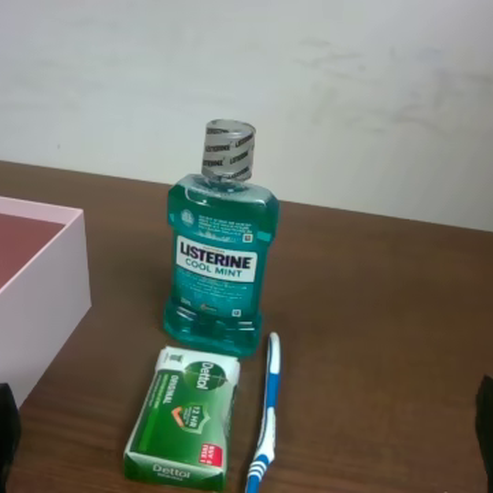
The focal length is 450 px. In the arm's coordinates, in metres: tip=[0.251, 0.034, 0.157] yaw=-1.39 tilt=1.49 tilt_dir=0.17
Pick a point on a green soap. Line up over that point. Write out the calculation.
Green soap: pixel (177, 444)
Where the gripper would land: below the picture
Error right in the picture ≈ -0.016 m
Error up in the picture ≈ 0.095 m
Picture right, in the arm's axes = (cos(yaw), sin(yaw)) = (cos(-1.39), sin(-1.39)) = (0.180, -0.984)
Picture up, in the arm's axes = (-sin(yaw), cos(yaw)) = (0.984, 0.180)
Move = error right * picture right + error up * picture up = -0.016 * (0.180, -0.984) + 0.095 * (0.984, 0.180) = (0.091, 0.033) m
Target = tip + move = (0.251, 0.034) + (0.091, 0.033) = (0.342, 0.067) m
Length of the move = sqrt(0.091^2 + 0.033^2) = 0.097 m
Already lined up (within 0.02 m)? 0.097 >= 0.02, so no
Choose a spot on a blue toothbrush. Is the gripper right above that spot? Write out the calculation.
Blue toothbrush: pixel (263, 459)
Where the gripper would land: below the picture
Error right in the picture ≈ 0.035 m
Error up in the picture ≈ 0.100 m
Picture right, in the arm's axes = (cos(yaw), sin(yaw)) = (cos(-1.39), sin(-1.39)) = (0.180, -0.984)
Picture up, in the arm's axes = (-sin(yaw), cos(yaw)) = (0.984, 0.180)
Move = error right * picture right + error up * picture up = 0.035 * (0.180, -0.984) + 0.100 * (0.984, 0.180) = (0.105, -0.016) m
Target = tip + move = (0.251, 0.034) + (0.105, -0.016) = (0.356, 0.018) m
Length of the move = sqrt(0.105^2 + (-0.016)^2) = 0.106 m
Lined up (within 0.02 m)? 0.106 >= 0.02, so no
